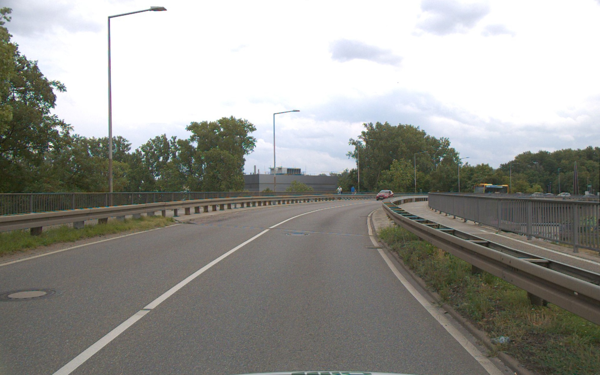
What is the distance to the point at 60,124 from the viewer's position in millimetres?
20619

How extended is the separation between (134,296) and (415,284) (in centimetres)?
438

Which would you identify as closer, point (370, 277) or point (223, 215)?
point (370, 277)

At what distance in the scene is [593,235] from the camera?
31.6 feet

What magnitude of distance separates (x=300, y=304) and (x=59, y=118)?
17.2 metres

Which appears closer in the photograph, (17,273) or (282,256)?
(17,273)

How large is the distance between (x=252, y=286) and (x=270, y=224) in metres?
11.9

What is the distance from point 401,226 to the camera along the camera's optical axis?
1539cm

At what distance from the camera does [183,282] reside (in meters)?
7.99

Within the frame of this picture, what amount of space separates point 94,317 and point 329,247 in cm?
777

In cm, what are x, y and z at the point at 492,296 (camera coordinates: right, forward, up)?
(237, 635, -134)

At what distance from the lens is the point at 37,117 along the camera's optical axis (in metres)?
19.4

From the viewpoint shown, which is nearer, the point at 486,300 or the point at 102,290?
the point at 486,300

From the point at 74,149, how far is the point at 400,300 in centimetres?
1936

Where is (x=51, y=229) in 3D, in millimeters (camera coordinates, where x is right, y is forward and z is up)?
(-6373, 12689, -1075)

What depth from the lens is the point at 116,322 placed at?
5.72 m

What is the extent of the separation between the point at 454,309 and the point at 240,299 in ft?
9.32

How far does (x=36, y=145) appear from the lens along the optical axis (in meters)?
21.7

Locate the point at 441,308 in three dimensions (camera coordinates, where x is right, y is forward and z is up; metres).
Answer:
(1.81, 6.67, -1.56)

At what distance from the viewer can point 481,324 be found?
5.51 meters

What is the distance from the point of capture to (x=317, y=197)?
5307 cm

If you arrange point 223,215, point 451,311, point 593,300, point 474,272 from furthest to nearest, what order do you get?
1. point 223,215
2. point 474,272
3. point 451,311
4. point 593,300

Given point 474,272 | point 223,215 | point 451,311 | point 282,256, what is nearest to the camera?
point 451,311
